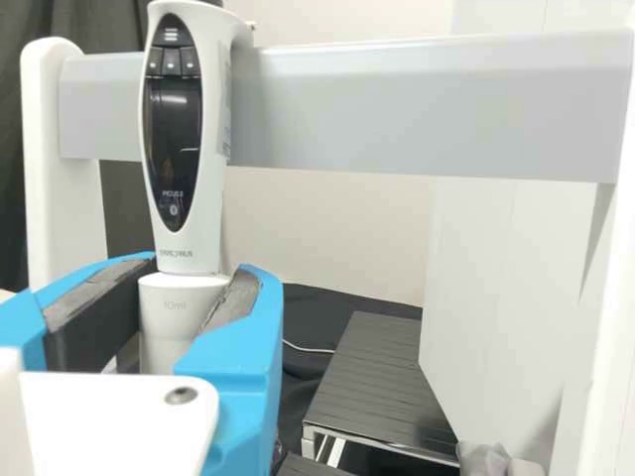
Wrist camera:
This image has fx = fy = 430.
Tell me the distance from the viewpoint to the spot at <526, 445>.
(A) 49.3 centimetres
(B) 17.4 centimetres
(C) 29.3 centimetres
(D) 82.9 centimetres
(C)
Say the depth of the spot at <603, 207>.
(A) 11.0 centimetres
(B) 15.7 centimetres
(B)
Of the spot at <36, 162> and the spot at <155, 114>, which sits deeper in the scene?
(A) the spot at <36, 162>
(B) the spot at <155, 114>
(A)
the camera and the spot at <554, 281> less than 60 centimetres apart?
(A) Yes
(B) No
(A)
